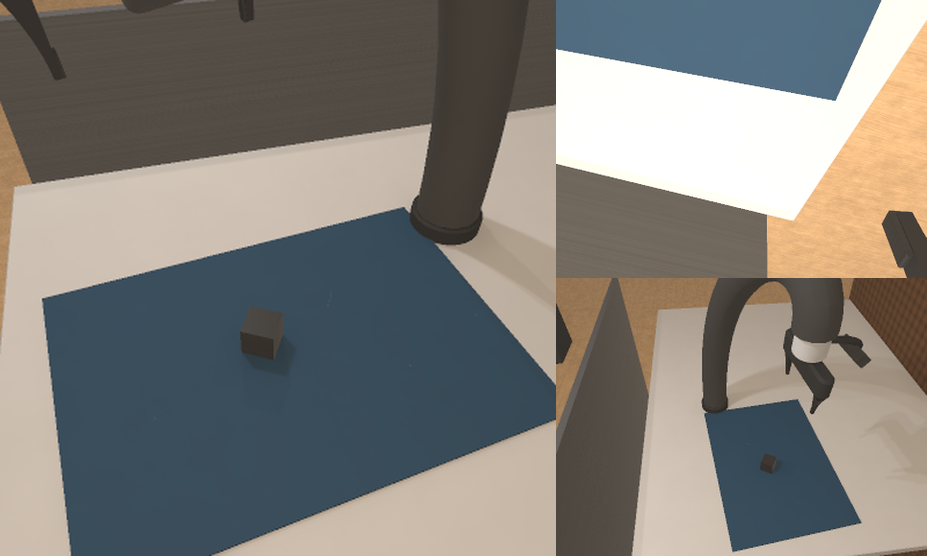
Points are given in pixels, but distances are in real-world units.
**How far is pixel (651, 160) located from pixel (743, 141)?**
138 mm.

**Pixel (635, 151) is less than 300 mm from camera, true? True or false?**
False.

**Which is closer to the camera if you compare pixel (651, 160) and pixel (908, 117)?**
Pixel (651, 160).

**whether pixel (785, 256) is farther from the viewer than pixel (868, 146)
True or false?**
True.

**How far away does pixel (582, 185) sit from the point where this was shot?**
748 mm.

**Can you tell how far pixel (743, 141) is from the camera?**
537 mm.

